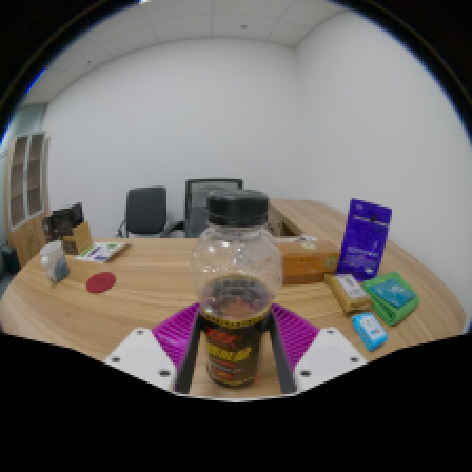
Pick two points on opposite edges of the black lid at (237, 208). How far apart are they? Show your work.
Actual size ~ 3.7 cm
Opposite edges: (207, 208), (266, 208)
Apparent size = 266 - 207 = 59 px
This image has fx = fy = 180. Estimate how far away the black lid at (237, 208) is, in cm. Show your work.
Distance = focal length * actual size / apparent size = 180 * 3.7 / 59 = 11.3 cm
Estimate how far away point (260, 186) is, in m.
1.702
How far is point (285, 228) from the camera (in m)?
1.017
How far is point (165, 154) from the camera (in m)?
1.505
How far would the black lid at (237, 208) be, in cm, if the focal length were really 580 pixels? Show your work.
Distance = focal length * actual size / apparent size = 580 * 3.7 / 59 = 36.4 cm
